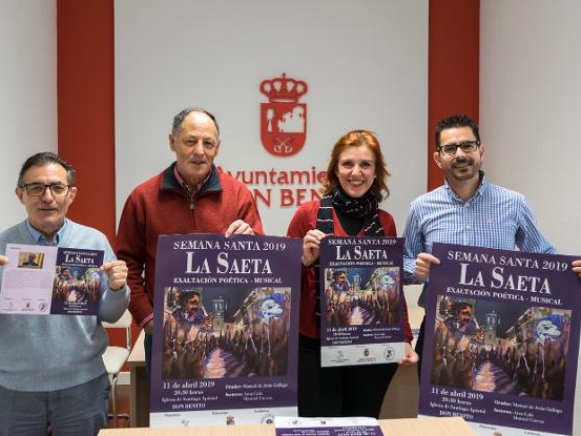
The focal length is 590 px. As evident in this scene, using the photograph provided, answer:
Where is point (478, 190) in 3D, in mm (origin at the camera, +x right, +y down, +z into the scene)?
(713, -104, 2231)

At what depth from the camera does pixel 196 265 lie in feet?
5.62

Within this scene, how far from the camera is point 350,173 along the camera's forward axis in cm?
224

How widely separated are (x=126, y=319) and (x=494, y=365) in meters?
2.65

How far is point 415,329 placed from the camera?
3.24 meters

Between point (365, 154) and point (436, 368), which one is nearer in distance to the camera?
point (436, 368)

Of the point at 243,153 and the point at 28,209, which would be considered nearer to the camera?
the point at 28,209

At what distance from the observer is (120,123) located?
4.28 m

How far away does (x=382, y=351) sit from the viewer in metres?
1.97

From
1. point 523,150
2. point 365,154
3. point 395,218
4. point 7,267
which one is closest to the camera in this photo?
point 7,267

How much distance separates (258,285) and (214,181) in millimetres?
625

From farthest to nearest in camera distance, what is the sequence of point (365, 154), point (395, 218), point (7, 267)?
1. point (395, 218)
2. point (365, 154)
3. point (7, 267)

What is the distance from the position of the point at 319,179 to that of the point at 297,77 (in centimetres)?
77

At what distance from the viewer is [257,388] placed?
1730mm

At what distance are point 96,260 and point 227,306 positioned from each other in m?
0.45

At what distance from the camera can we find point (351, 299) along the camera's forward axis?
1.90 metres

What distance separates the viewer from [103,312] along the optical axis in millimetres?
1928

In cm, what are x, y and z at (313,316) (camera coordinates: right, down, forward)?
(9, 37, 220)

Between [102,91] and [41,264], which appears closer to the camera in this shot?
[41,264]

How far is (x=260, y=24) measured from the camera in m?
4.31

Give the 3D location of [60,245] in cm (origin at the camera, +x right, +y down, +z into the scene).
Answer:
(-75, 9, 190)

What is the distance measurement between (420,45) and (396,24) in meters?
0.24

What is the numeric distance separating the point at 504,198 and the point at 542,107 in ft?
5.11
